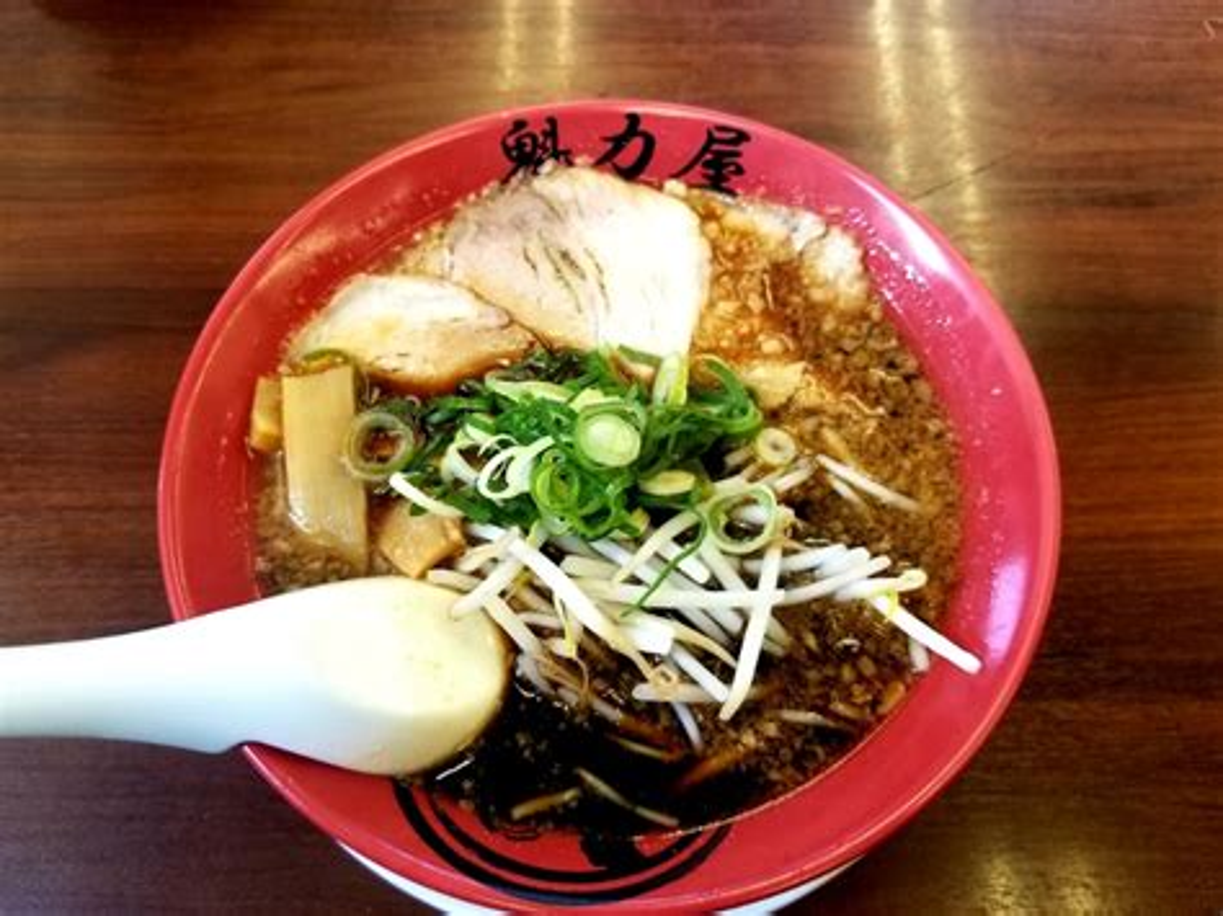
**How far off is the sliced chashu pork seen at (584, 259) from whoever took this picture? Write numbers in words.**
forty-three centimetres

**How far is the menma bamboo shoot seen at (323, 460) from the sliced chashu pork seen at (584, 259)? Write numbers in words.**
eight centimetres

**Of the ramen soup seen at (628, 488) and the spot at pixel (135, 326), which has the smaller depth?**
the ramen soup seen at (628, 488)

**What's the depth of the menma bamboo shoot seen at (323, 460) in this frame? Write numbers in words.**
forty centimetres

